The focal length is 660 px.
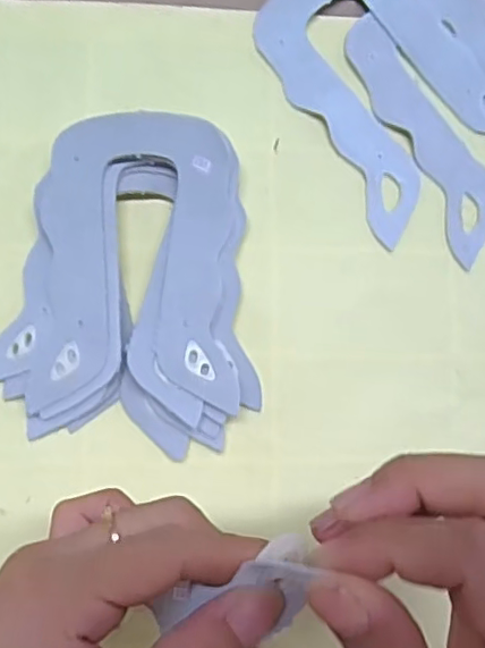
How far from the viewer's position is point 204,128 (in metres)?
0.285

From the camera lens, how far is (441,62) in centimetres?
31.9

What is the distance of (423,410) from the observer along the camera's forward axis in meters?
0.297

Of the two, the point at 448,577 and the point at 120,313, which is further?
the point at 120,313

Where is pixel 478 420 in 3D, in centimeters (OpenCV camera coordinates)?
(11.0, 4.5, 30.2)

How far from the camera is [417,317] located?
0.993 ft

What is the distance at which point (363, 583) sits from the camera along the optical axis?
0.155m

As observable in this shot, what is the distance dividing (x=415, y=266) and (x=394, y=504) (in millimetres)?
164

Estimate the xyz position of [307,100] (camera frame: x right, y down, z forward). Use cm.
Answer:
(3.1, -10.4, 31.4)

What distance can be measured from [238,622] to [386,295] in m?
0.174

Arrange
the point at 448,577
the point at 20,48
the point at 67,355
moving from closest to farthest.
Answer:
the point at 448,577, the point at 67,355, the point at 20,48

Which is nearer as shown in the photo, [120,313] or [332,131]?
[120,313]

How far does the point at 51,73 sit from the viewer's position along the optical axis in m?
0.307

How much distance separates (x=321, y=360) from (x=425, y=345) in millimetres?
48

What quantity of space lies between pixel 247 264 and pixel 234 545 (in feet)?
0.485

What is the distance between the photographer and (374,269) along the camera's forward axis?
0.305 meters

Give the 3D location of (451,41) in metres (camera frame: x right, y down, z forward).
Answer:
(0.100, -0.134, 0.320)

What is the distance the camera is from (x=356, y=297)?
30.3cm

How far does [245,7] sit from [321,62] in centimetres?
4.3

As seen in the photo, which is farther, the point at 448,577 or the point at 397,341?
the point at 397,341

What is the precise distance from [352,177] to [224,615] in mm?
209

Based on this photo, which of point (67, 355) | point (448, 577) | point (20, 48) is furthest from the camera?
point (20, 48)

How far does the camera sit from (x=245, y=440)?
29.4 centimetres
